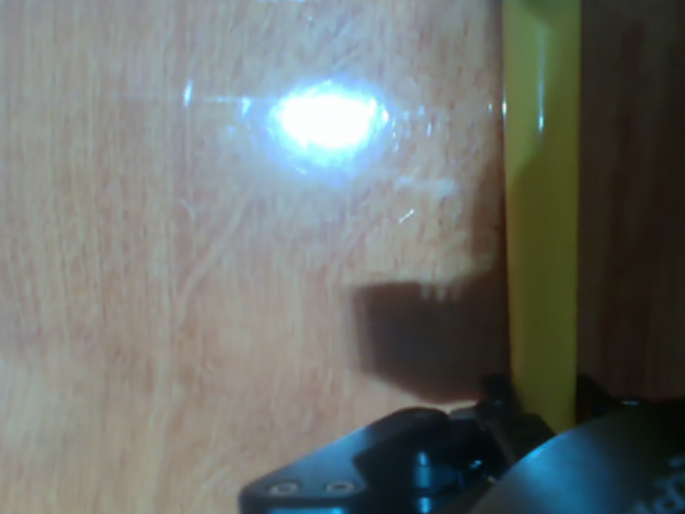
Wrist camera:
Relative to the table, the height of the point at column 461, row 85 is 0.000 m.
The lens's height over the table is 0.195 m.
